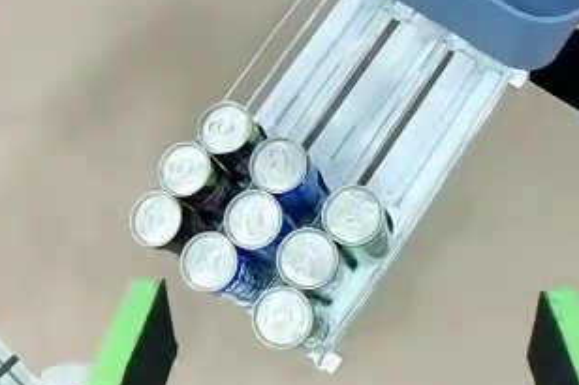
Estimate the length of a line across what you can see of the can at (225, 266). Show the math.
Physical size ≈ 4.4 cm
Edges: (208, 292), (237, 250)
Size in pixels = sqrt((237 - 208)^2 + (292 - 250)^2) = 51 px
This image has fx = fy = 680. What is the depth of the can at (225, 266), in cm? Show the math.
Distance from the camera = focal length * physical size / size in pixels = 680 * 4.4 / 51 = 58.7 cm
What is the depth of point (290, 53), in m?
0.777
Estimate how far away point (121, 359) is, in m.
0.111
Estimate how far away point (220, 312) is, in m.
0.687
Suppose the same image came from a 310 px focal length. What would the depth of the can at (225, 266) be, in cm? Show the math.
Distance from the camera = focal length * physical size / size in pixels = 310 * 4.4 / 51 = 26.7 cm
